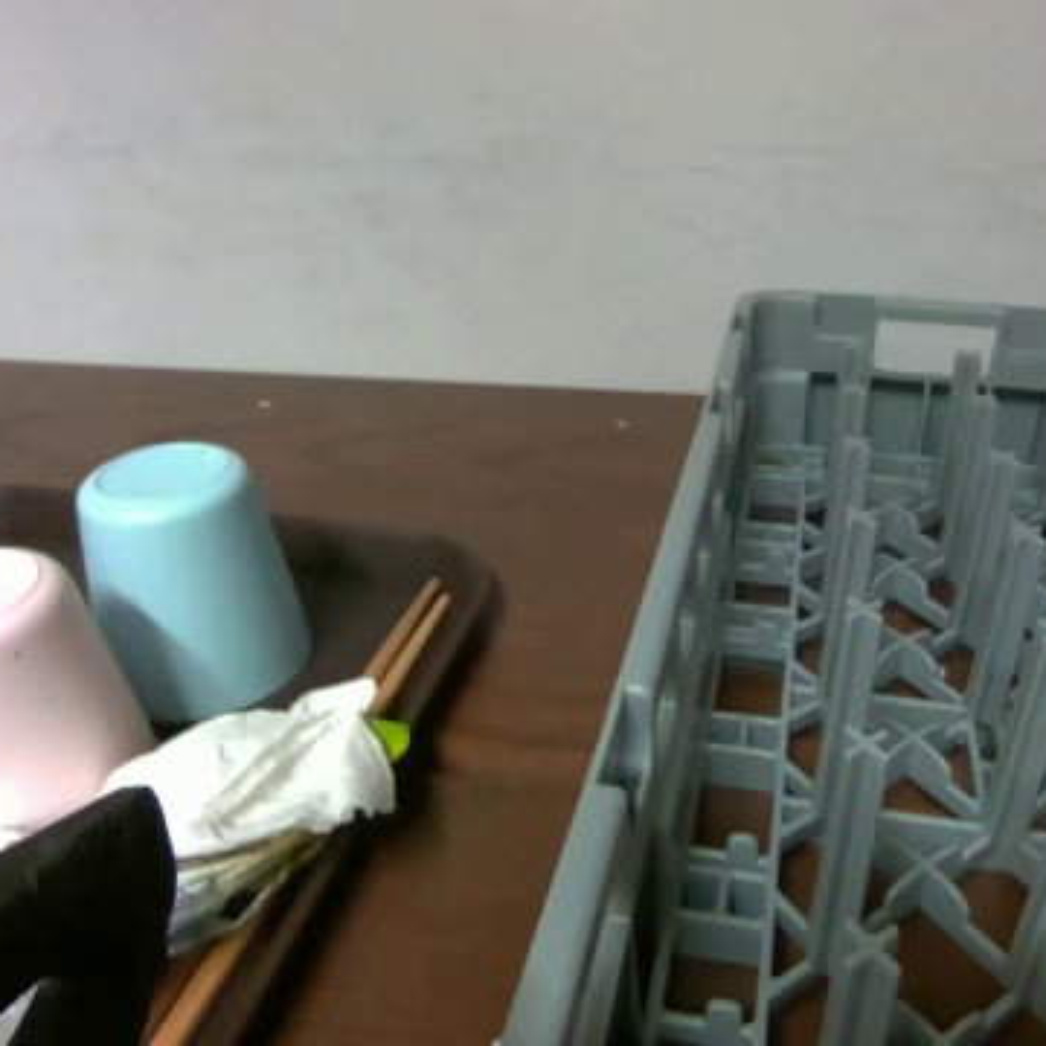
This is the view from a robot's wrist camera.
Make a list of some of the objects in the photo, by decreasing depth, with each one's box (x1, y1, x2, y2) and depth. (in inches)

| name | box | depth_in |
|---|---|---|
| wooden chopsticks | [145, 578, 450, 1046] | 14.3 |
| light blue cup | [76, 442, 311, 723] | 12.4 |
| crumpled white plastic wrapper | [105, 677, 395, 863] | 10.5 |

